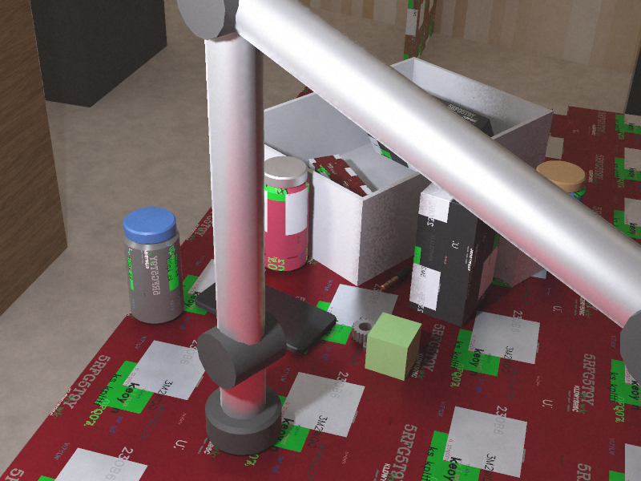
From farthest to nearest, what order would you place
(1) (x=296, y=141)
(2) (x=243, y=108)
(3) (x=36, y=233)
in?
1. (3) (x=36, y=233)
2. (1) (x=296, y=141)
3. (2) (x=243, y=108)

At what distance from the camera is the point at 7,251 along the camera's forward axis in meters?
2.25

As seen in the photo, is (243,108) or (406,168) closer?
(243,108)

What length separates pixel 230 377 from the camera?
0.78 m

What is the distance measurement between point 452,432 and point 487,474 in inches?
2.32

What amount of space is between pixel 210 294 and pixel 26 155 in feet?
4.60

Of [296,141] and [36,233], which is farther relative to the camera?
[36,233]

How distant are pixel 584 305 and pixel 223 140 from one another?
1.852ft

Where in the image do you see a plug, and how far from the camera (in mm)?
(397,277), 1070 mm

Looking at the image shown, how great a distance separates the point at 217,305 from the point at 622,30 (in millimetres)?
3391

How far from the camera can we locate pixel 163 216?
3.121 ft

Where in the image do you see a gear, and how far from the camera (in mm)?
[361, 329], 991 mm

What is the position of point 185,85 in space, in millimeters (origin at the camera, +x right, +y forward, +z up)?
(-546, 3546, 627)

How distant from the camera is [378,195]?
1.02 m

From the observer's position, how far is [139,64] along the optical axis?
3.67m

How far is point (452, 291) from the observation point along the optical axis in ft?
3.24

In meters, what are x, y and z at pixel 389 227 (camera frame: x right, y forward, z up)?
(0.084, 1.061, 0.016)

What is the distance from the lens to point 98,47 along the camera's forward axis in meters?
3.31

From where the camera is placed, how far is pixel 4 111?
2125 millimetres
